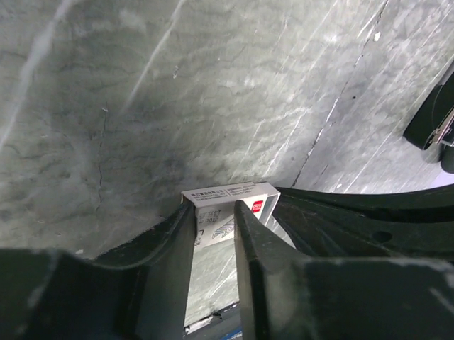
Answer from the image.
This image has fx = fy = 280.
Distance from the claw tips to the small cardboard staple box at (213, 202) is estimated at 0.7 cm.
